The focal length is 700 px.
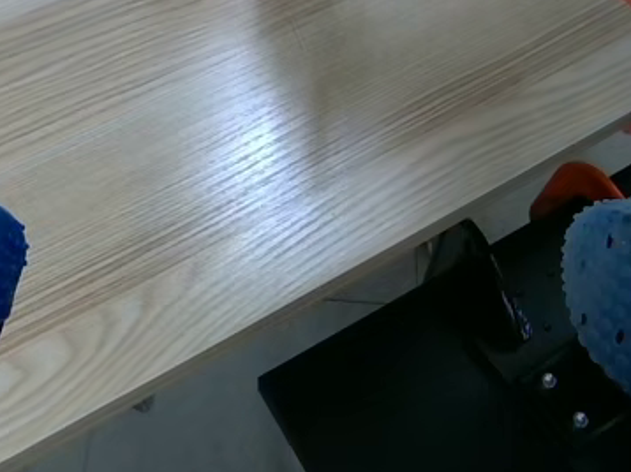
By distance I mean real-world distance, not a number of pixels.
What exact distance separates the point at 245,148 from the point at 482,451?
0.287 meters

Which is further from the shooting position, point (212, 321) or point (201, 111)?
point (201, 111)

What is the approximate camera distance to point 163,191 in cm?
29.0

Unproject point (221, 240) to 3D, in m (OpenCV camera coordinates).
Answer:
(-0.039, 0.002, 0.282)

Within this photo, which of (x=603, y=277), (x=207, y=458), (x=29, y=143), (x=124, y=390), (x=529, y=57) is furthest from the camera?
(x=207, y=458)

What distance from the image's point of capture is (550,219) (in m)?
0.552

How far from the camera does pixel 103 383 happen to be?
25.2 cm

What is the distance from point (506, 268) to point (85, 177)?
34.5 centimetres

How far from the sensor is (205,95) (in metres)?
0.314

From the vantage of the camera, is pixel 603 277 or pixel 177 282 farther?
pixel 177 282

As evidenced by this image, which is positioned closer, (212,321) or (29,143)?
(212,321)

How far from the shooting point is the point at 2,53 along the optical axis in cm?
31.9

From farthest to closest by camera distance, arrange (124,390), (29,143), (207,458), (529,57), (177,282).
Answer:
(207,458) → (529,57) → (29,143) → (177,282) → (124,390)

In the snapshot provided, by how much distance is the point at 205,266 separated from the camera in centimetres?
27.6

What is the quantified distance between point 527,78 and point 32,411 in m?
0.257

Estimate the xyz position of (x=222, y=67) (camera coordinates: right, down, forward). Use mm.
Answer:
(-44, -80, 322)

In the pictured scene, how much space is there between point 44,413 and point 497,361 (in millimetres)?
340

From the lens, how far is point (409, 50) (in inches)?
13.12

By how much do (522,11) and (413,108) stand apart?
8.4cm

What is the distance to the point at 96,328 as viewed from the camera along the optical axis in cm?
26.1

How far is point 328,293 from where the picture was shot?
0.925 feet

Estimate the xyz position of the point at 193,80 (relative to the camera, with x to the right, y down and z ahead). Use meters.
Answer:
(-0.057, -0.073, 0.318)

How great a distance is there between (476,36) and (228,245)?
16.2 centimetres
